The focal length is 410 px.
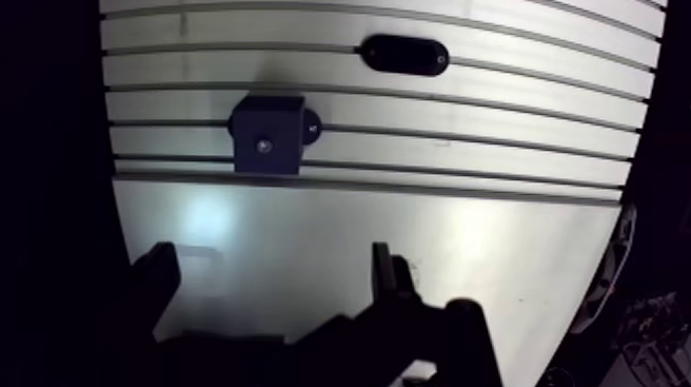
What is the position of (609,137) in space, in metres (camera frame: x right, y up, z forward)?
(0.399, 0.087, 0.513)

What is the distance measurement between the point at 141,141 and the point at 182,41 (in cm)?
15.2

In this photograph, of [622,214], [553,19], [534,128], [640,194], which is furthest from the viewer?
[640,194]

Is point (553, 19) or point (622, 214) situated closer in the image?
point (553, 19)

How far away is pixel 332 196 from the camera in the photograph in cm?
53.9

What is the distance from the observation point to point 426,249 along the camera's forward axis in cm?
57.8

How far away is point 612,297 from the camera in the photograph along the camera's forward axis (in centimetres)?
195.1

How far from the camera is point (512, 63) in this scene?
46.8 cm

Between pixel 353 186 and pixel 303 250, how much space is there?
0.12 metres

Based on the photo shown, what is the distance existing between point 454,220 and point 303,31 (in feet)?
1.07

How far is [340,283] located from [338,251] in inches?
2.27

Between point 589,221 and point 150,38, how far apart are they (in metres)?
0.69

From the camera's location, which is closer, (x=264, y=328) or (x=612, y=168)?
(x=612, y=168)

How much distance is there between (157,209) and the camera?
0.54m

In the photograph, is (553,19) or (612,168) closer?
(553,19)

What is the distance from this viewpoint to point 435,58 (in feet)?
1.48

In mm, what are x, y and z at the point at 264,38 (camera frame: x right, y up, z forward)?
(-96, 185, 451)

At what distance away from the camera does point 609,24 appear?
43.8cm

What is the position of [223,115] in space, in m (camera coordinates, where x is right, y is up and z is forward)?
(-0.154, 0.100, 0.492)

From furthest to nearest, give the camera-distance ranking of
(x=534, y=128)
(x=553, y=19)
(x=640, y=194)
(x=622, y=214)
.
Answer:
(x=640, y=194) → (x=622, y=214) → (x=534, y=128) → (x=553, y=19)

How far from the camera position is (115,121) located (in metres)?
0.49

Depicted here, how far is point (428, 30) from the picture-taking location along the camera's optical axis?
17.75 inches

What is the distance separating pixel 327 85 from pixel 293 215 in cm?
18.1
